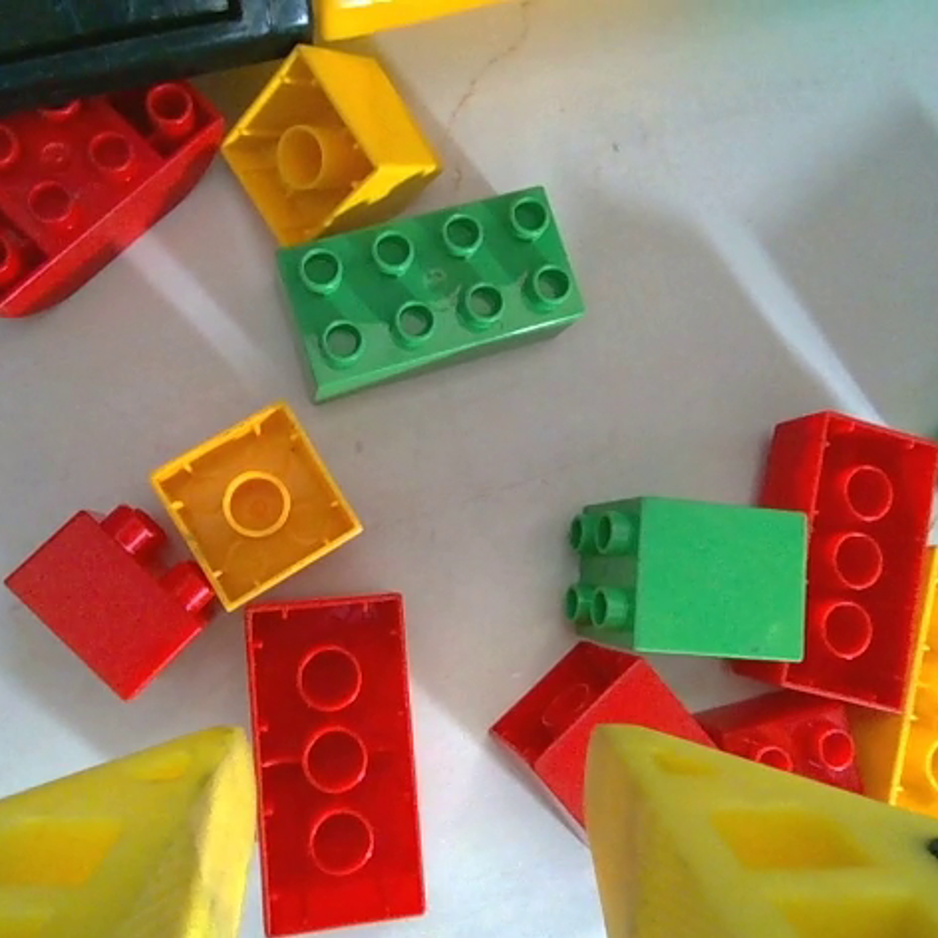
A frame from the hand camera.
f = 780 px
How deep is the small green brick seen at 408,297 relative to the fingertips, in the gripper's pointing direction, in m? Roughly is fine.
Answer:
0.10 m
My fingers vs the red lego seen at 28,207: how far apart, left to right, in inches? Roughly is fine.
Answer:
3 in to the left
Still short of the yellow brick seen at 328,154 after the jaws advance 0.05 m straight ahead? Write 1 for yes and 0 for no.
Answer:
1
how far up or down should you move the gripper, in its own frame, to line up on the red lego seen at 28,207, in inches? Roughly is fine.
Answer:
2 in up
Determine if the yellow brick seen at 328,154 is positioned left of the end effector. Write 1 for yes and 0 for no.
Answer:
1
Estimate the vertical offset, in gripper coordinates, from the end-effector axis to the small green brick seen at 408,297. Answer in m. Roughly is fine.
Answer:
0.03 m up
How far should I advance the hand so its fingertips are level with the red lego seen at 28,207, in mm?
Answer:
93 mm
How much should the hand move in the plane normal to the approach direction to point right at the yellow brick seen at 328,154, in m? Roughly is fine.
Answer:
0.02 m to the left, 0.06 m up
